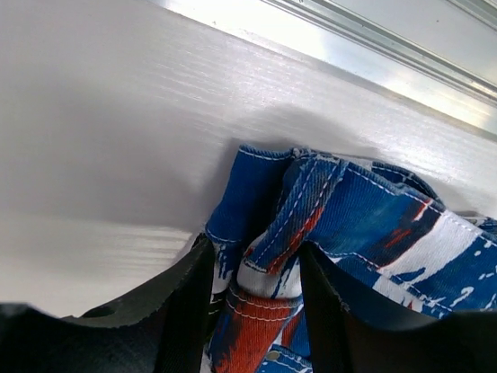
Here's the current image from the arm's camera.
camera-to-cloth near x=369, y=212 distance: 0.138 meters
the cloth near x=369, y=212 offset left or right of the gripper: 0.045 meters right
